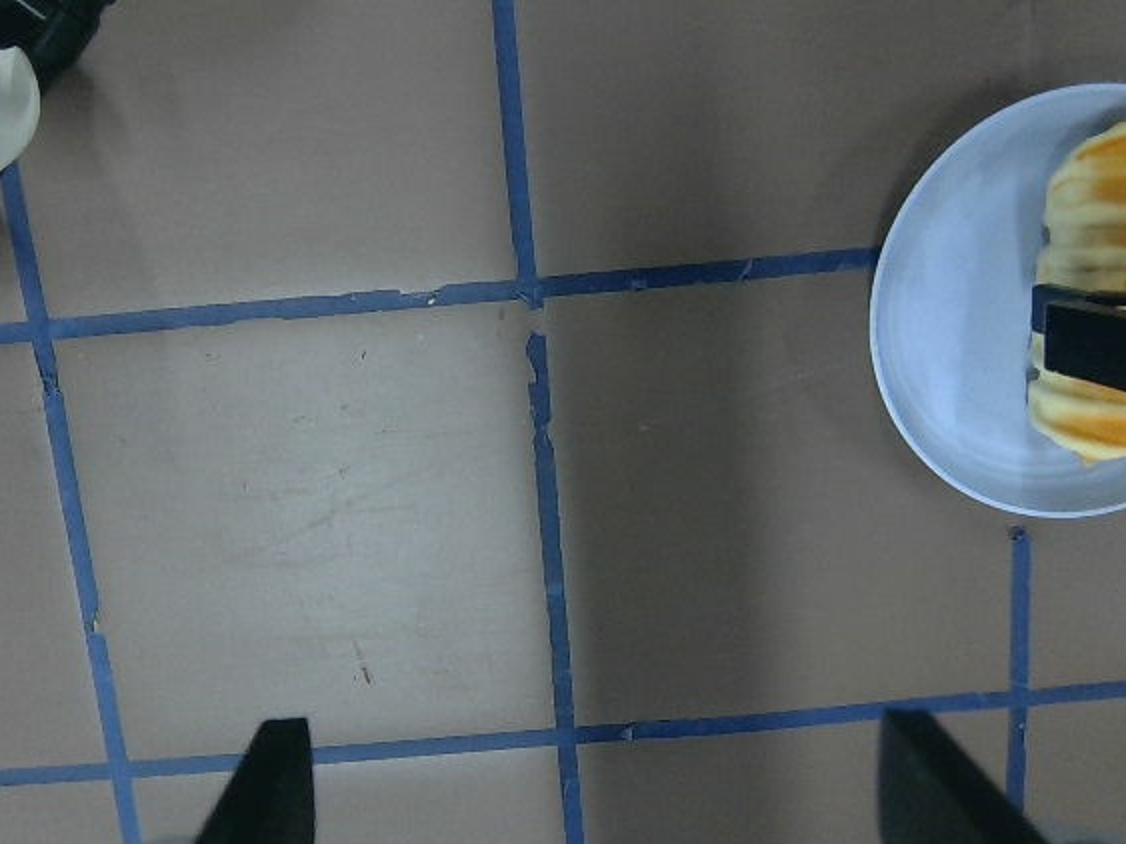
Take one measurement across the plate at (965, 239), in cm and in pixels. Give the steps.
Actual size ~ 19.6 cm
Edges: (1010, 107), (1010, 511)
Size in the image = 511 - 107 = 404 px
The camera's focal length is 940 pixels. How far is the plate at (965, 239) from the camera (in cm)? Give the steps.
Depth = focal length * actual size / size in the image = 940 * 19.6 / 404 = 45.6 cm
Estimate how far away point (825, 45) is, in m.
0.428
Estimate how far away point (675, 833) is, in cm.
52.3
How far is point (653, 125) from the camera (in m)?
0.437
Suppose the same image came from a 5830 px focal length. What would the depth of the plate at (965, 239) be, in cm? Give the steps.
Depth = focal length * actual size / size in the image = 5830 * 19.6 / 404 = 282.8 cm
